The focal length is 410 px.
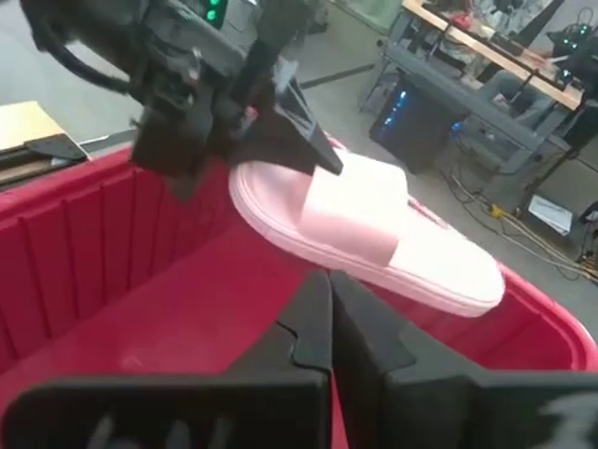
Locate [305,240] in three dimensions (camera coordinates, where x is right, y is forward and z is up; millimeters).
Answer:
(5, 295, -11)

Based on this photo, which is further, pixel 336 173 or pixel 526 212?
pixel 526 212

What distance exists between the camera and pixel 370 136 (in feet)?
9.41

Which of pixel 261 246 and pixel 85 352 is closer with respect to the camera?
pixel 85 352

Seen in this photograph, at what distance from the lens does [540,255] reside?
257.4cm

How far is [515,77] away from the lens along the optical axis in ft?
8.14

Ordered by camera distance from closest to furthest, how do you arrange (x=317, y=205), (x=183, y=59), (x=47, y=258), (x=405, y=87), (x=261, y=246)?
(x=183, y=59) < (x=317, y=205) < (x=47, y=258) < (x=261, y=246) < (x=405, y=87)

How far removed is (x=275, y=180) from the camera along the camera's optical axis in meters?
0.31

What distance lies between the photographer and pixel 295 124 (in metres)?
0.27

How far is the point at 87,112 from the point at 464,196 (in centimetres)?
232.6

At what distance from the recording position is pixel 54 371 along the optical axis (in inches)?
15.84

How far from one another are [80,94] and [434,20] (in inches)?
83.37

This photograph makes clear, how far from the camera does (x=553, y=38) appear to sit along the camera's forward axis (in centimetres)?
263.2

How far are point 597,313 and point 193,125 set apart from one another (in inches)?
111.82

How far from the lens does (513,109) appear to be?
2.52 m

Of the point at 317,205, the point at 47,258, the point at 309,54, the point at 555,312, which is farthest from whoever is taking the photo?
the point at 309,54

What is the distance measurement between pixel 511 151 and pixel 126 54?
2860mm

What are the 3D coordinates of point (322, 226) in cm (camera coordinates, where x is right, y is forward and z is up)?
(1.6, 28.5, -0.1)

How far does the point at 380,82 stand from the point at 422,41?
1.330 feet

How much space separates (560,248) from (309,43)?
2.62m

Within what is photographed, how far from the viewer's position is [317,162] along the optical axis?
28.8 cm

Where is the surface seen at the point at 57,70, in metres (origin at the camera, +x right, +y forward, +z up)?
(-1.294, 2.142, 0.825)

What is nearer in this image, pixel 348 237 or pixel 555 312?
pixel 348 237
